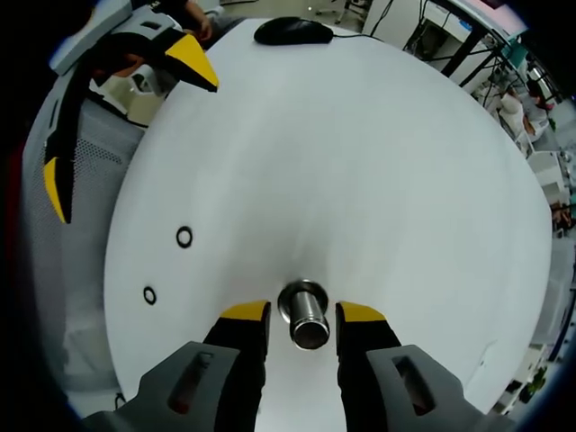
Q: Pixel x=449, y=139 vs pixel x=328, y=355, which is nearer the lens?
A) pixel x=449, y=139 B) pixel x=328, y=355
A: B)
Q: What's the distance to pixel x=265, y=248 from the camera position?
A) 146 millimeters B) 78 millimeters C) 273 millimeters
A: A)
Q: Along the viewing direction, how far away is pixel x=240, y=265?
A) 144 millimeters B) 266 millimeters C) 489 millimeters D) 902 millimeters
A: A)
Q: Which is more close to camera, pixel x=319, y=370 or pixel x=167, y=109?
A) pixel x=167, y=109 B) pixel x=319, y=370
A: B)
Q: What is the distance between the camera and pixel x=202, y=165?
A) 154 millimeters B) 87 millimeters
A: A)
